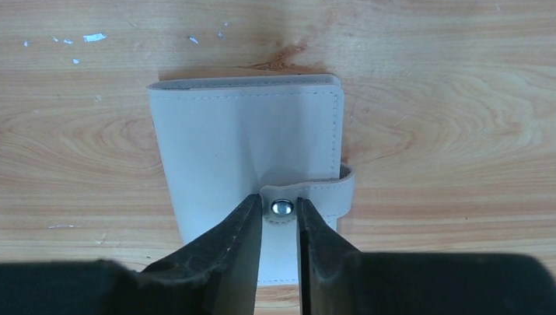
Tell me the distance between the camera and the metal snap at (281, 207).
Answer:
5.8 inches
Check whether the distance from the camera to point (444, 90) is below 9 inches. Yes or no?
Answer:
yes
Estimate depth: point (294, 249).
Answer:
6.4 inches
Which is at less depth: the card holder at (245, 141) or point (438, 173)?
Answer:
the card holder at (245, 141)
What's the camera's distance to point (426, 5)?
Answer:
5.0 inches
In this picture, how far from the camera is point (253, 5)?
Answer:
5.0 inches
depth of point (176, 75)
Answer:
5.5 inches
